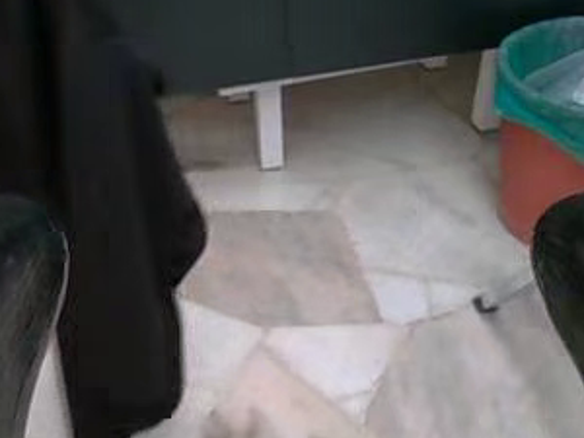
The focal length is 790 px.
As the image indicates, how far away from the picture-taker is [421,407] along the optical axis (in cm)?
93.8

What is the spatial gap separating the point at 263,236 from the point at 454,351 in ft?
1.03

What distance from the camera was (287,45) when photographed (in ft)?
3.62

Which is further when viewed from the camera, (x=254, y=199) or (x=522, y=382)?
(x=254, y=199)

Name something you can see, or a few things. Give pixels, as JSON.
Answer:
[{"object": "black shirt", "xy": [28, 90]}]

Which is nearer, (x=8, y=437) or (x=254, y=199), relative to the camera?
(x=8, y=437)

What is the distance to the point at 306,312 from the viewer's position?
1042 millimetres

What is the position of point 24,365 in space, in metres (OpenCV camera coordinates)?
(-0.029, 0.016, 0.082)

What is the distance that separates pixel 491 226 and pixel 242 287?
365mm

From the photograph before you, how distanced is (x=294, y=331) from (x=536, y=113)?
0.39 meters

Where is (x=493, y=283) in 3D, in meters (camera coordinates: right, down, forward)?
(0.261, 0.085, 1.079)

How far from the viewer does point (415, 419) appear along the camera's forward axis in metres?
0.93

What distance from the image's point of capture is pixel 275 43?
3.597 ft

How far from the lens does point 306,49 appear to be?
1110mm

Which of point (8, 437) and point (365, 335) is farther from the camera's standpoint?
point (365, 335)

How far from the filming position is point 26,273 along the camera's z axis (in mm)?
80

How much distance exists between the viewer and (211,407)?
36.72 inches

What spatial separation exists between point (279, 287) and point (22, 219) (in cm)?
99.7
